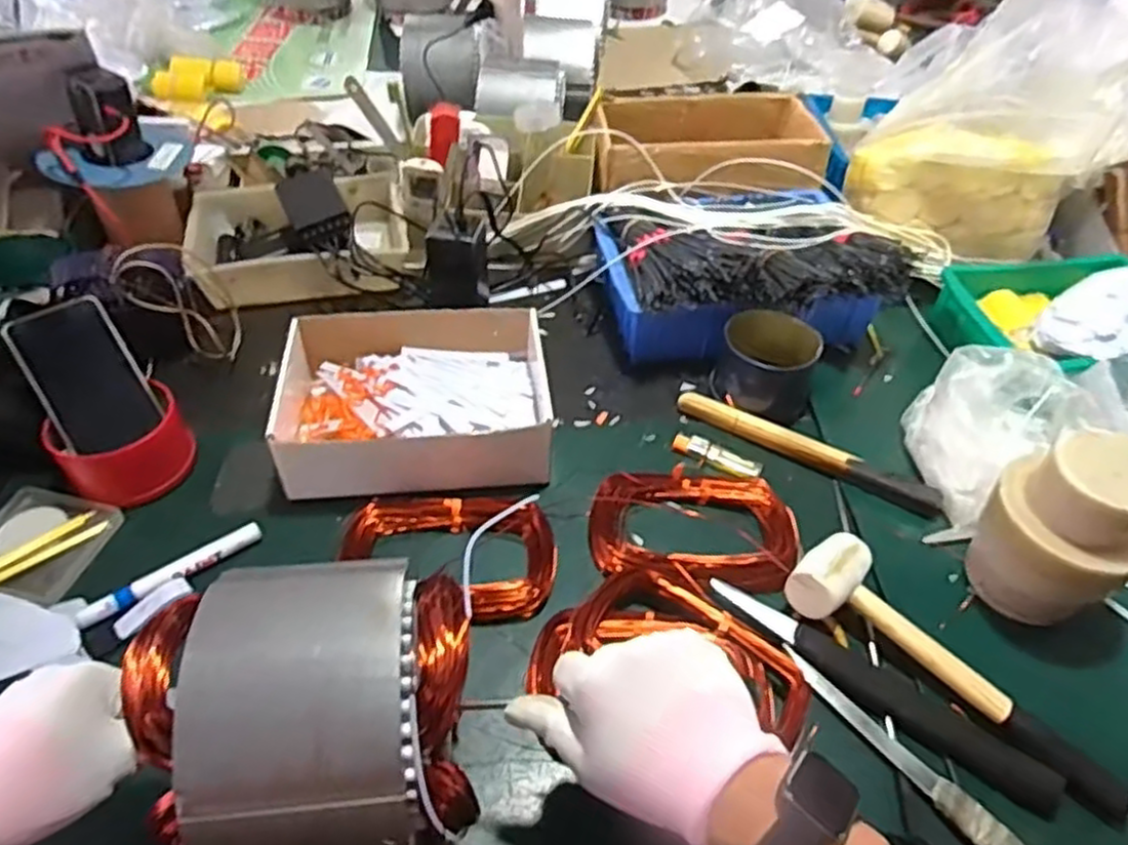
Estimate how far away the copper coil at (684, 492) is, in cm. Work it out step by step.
Opposite edges: (589, 516), (800, 538)
Actual size across the view ≈ 18.7 cm
Size in the image = √((800 - 589)² + (538 - 516)²) = 212 px
Focal length ≈ 750 px
Depth = focal length · actual size / size in the image = 750 · 18.7 / 212 = 66.2 cm
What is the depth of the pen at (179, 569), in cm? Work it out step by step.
Opposite edges: (76, 623), (260, 529)
Actual size across the view ≈ 16.9 cm
Size in the image = √((260 - 76)² + (623 - 529)²) = 207 px
Depth = focal length · actual size / size in the image = 750 · 16.9 / 207 = 61.2 cm
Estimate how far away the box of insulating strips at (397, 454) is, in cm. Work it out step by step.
Opposite edges: (265, 426), (553, 408)
Actual size across the view ≈ 27.9 cm
Size in the image = √((553 - 265)² + (426 - 408)²) = 289 px
Depth = focal length · actual size / size in the image = 750 · 27.9 / 289 = 72.4 cm
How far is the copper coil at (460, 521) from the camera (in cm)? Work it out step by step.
Opposite edges: (338, 559), (558, 559)
Actual size across the view ≈ 18.4 cm
Size in the image = 558 - 338 = 220 px
Depth = focal length · actual size / size in the image = 750 · 18.4 / 220 = 62.7 cm
